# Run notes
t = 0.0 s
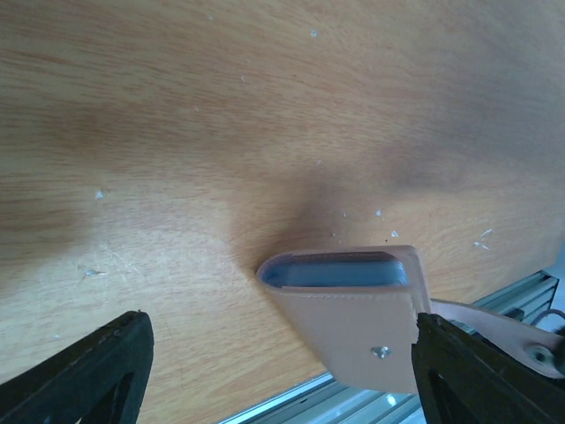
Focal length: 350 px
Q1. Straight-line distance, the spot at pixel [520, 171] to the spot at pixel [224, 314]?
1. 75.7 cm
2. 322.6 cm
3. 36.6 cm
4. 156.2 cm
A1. 3

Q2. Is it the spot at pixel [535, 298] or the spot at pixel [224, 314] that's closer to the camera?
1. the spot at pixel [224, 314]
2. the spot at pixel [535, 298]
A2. 1

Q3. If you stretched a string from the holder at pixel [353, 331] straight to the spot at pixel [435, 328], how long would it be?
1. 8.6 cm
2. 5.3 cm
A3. 1

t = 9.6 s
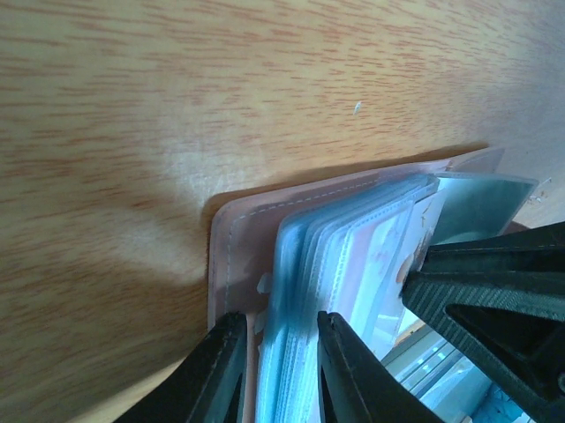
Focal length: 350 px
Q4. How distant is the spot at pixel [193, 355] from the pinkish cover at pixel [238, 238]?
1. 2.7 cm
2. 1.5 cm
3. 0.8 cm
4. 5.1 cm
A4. 1

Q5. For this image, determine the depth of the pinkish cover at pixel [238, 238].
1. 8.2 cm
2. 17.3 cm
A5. 1

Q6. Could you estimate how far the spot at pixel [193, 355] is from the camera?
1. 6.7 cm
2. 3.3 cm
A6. 1

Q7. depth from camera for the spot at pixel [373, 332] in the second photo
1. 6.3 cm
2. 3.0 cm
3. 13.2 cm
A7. 3

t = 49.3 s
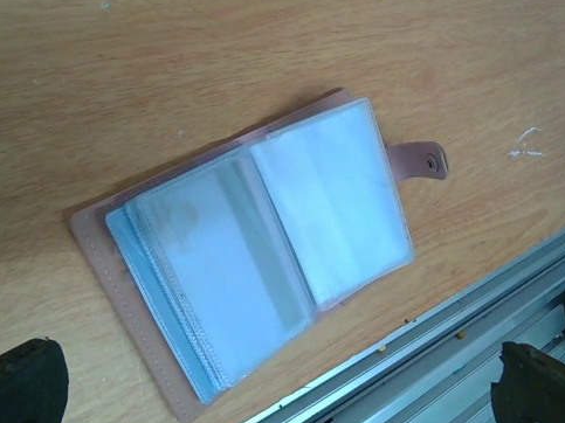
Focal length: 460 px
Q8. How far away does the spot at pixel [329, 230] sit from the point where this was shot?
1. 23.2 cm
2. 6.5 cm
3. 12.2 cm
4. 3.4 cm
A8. 1

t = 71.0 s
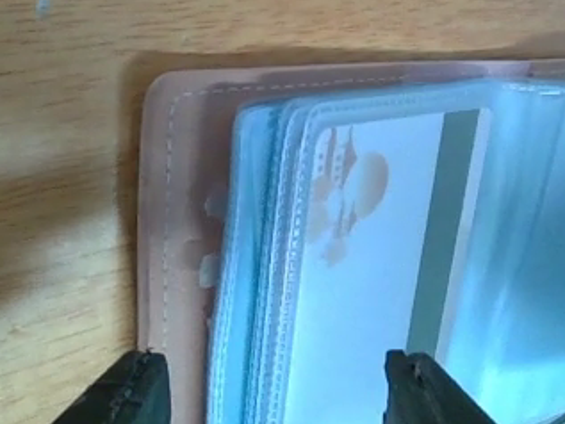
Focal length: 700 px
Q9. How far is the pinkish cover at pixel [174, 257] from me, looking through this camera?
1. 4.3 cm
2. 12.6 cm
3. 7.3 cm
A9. 2

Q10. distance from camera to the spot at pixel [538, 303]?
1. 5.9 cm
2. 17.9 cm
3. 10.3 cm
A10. 2

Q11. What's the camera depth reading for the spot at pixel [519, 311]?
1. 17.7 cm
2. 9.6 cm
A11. 1

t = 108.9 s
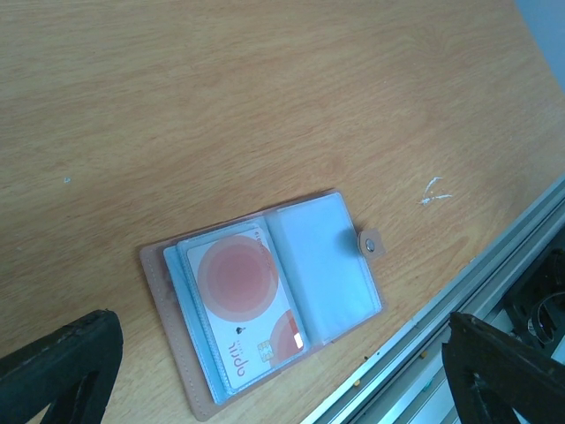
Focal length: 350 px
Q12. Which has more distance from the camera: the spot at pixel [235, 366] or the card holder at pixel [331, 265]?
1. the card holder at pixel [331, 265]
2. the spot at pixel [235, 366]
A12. 1

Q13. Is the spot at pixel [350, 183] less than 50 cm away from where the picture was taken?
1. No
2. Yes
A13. 2

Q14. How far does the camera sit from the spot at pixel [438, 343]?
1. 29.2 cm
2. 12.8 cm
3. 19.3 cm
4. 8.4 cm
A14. 1

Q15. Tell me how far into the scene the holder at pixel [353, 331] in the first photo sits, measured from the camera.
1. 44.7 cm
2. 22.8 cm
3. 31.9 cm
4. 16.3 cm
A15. 4

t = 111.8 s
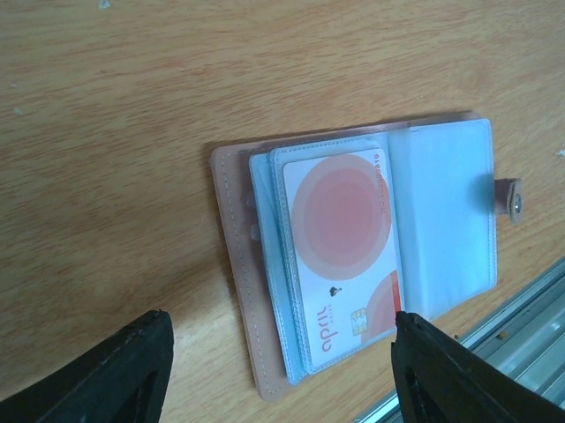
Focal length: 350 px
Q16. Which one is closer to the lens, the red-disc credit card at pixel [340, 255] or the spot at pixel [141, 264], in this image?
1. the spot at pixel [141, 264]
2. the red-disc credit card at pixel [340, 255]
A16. 1

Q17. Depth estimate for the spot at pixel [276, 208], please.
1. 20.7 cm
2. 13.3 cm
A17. 2

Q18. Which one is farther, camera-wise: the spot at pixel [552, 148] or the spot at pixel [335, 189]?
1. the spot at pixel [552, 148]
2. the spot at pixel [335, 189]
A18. 1

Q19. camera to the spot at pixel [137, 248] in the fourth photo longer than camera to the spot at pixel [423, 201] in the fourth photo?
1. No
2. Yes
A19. 1

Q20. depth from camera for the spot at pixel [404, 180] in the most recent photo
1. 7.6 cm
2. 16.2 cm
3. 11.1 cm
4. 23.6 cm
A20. 2

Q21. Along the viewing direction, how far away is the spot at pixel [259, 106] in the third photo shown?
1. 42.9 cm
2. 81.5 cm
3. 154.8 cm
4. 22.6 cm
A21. 4

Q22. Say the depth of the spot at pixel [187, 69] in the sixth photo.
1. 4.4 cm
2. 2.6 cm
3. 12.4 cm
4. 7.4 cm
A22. 3

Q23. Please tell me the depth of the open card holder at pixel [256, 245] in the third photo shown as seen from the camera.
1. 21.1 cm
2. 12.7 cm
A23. 1

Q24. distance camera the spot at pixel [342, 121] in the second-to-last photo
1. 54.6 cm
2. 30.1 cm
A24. 2

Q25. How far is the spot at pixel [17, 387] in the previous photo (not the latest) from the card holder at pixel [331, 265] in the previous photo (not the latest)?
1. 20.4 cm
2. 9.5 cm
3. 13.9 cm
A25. 1

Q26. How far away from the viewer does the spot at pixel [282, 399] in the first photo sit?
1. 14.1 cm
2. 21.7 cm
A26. 2

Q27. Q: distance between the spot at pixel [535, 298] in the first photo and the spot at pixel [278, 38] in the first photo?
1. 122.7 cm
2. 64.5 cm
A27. 2

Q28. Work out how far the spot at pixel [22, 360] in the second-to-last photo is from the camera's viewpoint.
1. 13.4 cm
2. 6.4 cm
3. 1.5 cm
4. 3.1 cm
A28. 2

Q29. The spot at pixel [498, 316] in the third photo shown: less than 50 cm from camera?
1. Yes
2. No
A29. 1

